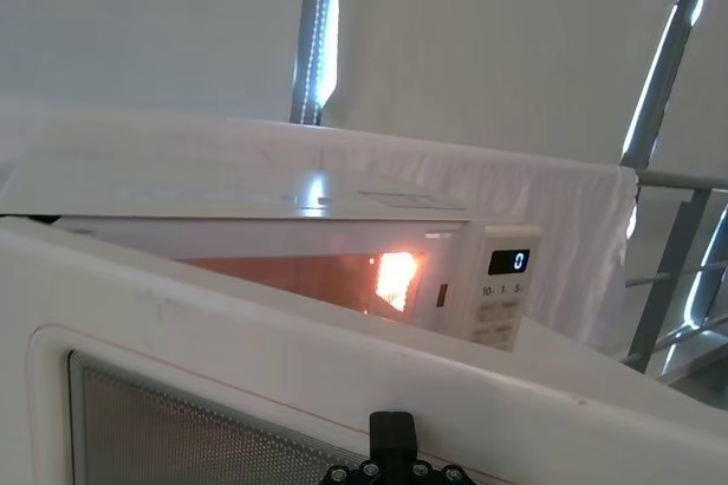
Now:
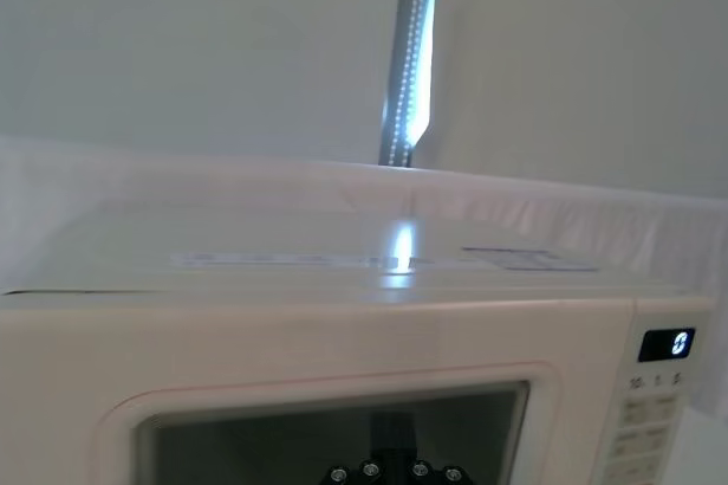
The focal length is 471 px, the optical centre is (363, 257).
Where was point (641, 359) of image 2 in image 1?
[490, 272]
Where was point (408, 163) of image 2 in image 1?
[318, 122]
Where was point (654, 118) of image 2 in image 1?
[535, 87]
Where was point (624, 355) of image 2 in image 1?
[477, 268]
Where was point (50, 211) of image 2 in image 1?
out of view
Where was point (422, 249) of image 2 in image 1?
[328, 192]
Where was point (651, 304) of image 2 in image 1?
[496, 230]
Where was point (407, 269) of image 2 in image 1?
[315, 205]
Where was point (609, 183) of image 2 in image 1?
[497, 145]
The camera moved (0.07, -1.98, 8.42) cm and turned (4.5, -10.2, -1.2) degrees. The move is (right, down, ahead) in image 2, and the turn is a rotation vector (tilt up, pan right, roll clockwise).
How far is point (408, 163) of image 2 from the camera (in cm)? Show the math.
Match in image 1: (318, 122)
Lens distortion: small
Without the rotation = (318, 122) rotated by (-4.5, 10.2, 1.2) degrees = (405, 161)
Shift in x = 405 - 408 = -3 px, too small to triangulate
Depth ≈ 85.7 cm
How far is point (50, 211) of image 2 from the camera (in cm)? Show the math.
Match in image 1: out of view, so can't triangulate
Depth ≈ 45.7 cm
